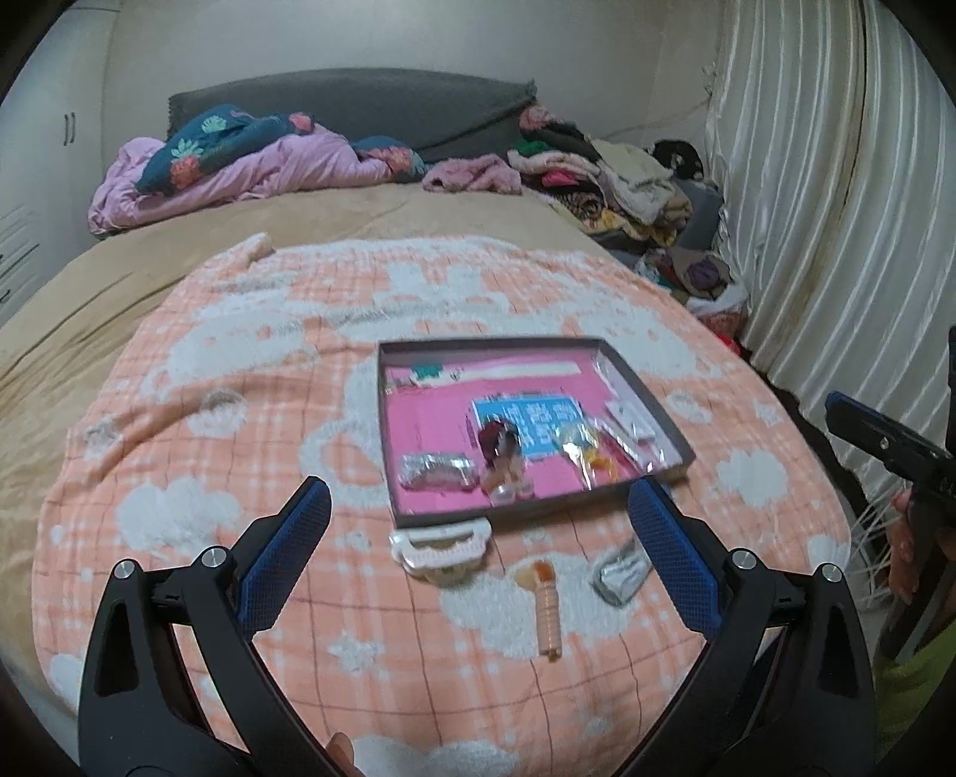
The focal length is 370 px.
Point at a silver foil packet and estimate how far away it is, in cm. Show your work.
Position in the image: (419, 470)
Opposite edges: (438, 453), (438, 490)
Span in the image = 490 - 453 = 37 px
Actual span ≈ 3.3 cm
Depth = focal length * actual span / span in the image = 370 * 3.3 / 37 = 33.0 cm
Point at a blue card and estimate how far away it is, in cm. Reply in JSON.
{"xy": [536, 413], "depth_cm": 40.2}
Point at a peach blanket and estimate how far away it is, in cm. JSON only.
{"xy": [244, 389], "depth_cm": 34.4}
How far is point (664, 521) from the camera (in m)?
0.086
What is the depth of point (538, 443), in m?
0.368
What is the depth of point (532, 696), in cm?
18.8
